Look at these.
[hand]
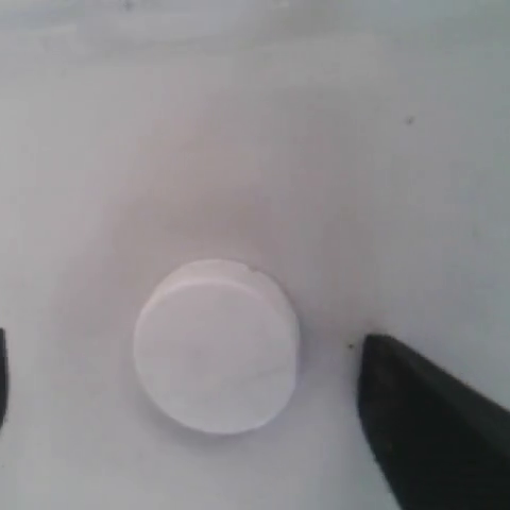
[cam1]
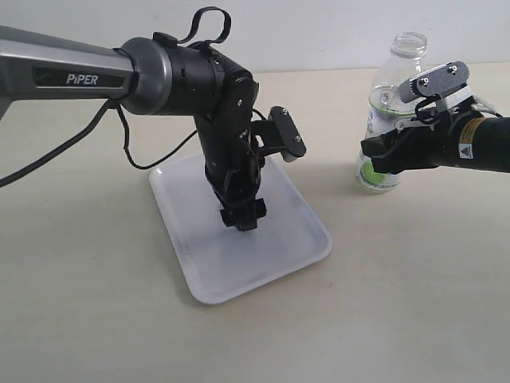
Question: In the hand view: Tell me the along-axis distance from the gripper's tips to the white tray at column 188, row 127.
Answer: 0.018 metres from the fingertips.

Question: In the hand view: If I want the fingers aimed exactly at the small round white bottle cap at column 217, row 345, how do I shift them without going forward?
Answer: Adjust 0.006 metres to the right and 0.004 metres up.

